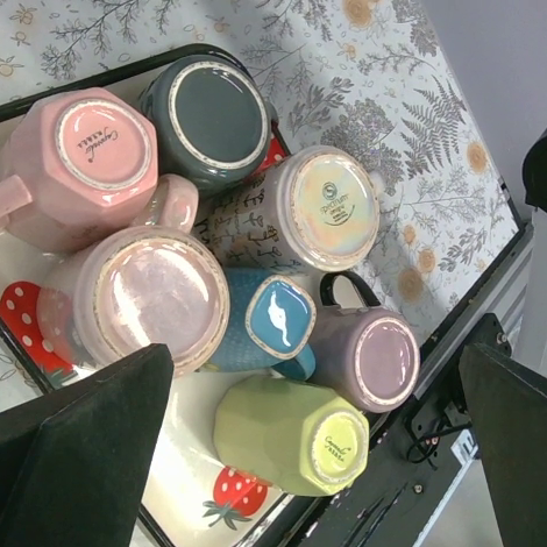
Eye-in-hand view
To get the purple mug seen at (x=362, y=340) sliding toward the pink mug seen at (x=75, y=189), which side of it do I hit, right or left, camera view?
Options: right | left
right
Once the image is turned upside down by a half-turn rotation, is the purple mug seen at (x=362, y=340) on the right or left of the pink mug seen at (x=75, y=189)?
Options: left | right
left
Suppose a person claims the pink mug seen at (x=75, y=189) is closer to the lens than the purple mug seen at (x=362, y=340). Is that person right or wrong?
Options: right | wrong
right
